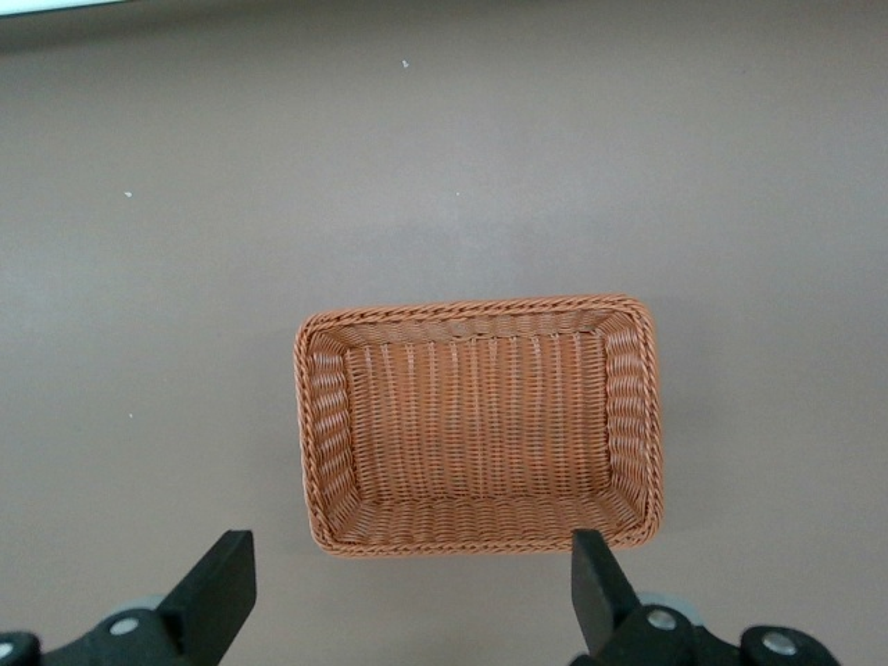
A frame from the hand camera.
(1) Is the tool tip left of the brown basket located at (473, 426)? Write 1 for yes and 0 for no.
Solution: 1
(2) how much further forward from the jaw tips to the brown basket
(in metres)
Solution: 0.41 m
